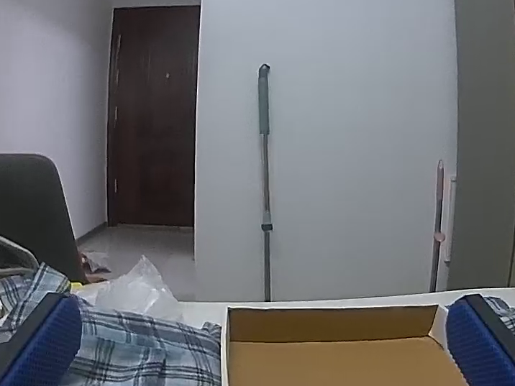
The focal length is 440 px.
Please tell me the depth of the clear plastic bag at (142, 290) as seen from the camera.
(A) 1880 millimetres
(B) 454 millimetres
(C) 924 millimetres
B
